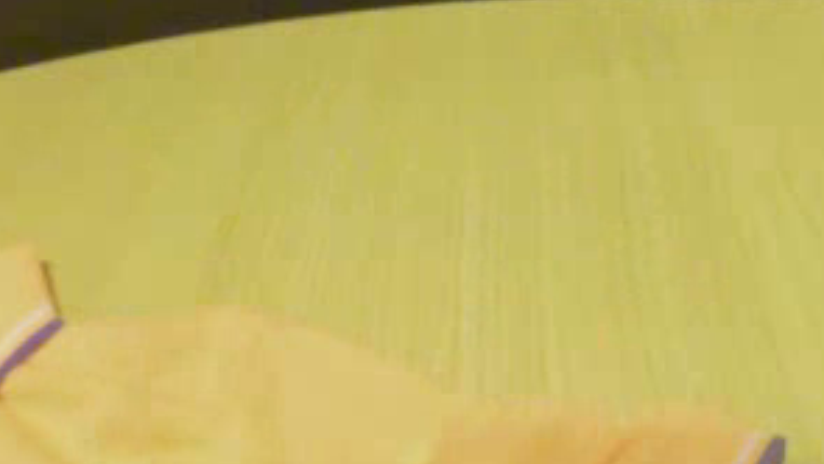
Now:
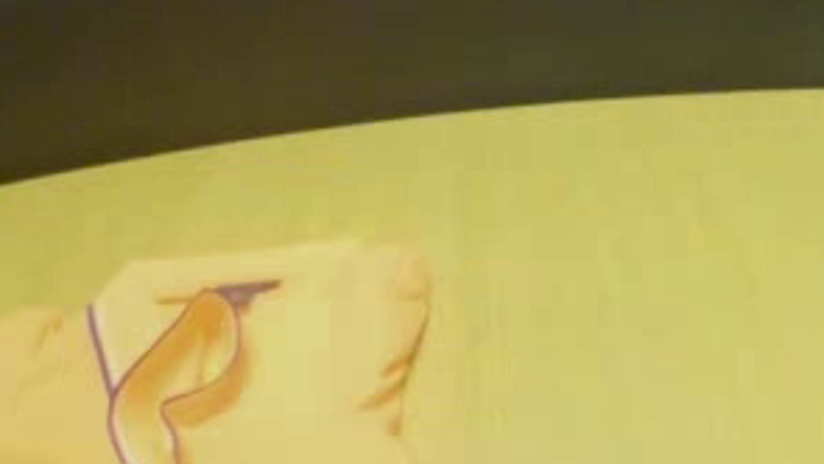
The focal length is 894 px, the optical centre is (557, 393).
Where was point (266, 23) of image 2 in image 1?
out of view
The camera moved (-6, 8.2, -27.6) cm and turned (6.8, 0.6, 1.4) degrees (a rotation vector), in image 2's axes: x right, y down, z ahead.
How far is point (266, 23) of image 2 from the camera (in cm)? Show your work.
In image 1: out of view, so can't triangulate
Depth ≈ 60.1 cm
